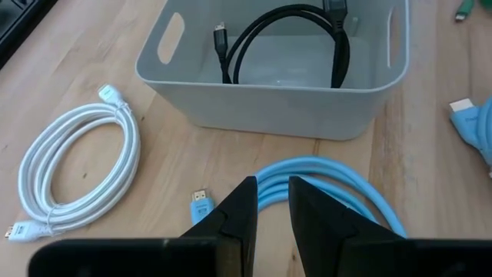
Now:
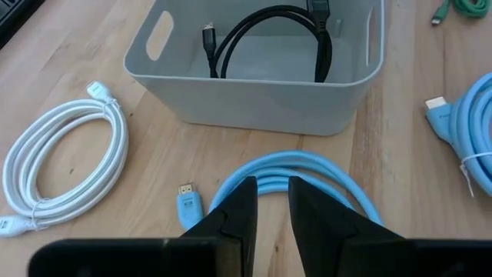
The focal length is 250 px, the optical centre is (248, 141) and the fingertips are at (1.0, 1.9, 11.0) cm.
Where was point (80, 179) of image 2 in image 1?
[93, 185]
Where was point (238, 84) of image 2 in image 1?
[251, 90]
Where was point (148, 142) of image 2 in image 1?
[160, 146]
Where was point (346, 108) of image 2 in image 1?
[364, 114]
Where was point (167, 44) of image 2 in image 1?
[179, 47]
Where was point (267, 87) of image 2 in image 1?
[281, 93]
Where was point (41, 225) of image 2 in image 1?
[57, 231]
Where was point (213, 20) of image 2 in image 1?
[224, 20]
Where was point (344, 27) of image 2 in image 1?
[362, 25]
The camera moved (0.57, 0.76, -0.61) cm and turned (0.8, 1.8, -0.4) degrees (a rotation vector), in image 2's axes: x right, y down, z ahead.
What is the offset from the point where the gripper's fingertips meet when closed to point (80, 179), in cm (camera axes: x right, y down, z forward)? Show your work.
Same point in image 1: (93, 185)
Lens distortion: small
With the camera's turn undone = (93, 185) rotated by (-0.8, -1.8, 0.4) degrees = (81, 188)
Parallax in y = 188 − 179 = 9 px, too small to triangulate
Depth by eye ≈ 25.8 cm
Right of the camera ≈ -17.5 cm
Down from the camera ≈ 4.0 cm
From the fingertips = (right, down, depth) − fingertips = (-17.5, 4.0, 25.8) − (1.0, 1.9, 11.0) = (-18.5, 2.1, 14.8) cm
Would the fingertips close on that exact spot? no
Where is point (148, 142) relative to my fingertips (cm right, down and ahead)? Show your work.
Same point in image 1: (160, 146)
Lens distortion: small
With the camera's turn undone = (160, 146) rotated by (-0.8, -1.8, 0.4) degrees = (151, 149)
Parallax in y = 149 − 142 = 7 px, too small to triangulate
Depth by eye ≈ 26.3 cm
Right of the camera = (x − centre x) × depth ÷ focal length = (148 − 248) × 26.3 ÷ 250 = -10.5 cm
Down from the camera = (y − centre y) × depth ÷ focal length = (142 − 141) × 26.3 ÷ 250 = 0.1 cm
From the fingertips = (right, down, depth) − fingertips = (-10.5, 0.1, 26.3) − (1.0, 1.9, 11.0) = (-11.5, -1.8, 15.3) cm
Would the fingertips close on that exact spot? no
